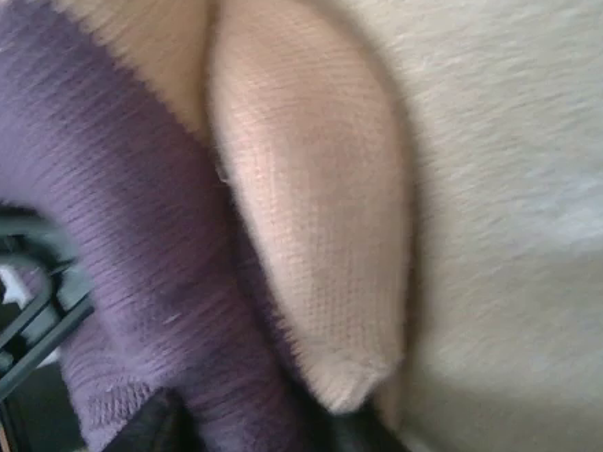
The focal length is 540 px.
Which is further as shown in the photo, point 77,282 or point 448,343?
point 77,282

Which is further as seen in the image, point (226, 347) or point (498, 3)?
point (226, 347)

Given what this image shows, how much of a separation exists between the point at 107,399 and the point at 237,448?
0.029 m

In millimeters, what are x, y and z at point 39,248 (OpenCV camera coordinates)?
(-48, 4, 95)

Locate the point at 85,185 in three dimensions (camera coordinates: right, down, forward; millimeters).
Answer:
(-31, -6, 75)

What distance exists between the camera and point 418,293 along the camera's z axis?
0.238 feet

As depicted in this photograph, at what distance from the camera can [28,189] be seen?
0.082 m

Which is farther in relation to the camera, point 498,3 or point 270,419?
point 270,419

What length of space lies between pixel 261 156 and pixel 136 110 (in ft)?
0.064

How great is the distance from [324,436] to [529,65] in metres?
0.056

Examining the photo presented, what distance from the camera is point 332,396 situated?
77 mm

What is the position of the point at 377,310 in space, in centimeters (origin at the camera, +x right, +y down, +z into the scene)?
(1.0, 1.2, 7.5)

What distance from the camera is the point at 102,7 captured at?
0.228 feet

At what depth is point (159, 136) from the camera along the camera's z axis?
0.247 feet

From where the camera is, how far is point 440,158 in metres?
0.062

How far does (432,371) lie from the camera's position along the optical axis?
7.5 centimetres

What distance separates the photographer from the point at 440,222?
0.214ft

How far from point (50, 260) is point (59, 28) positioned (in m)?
0.044

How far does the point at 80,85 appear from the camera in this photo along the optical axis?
0.071 meters

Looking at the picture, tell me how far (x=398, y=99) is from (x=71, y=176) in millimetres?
46
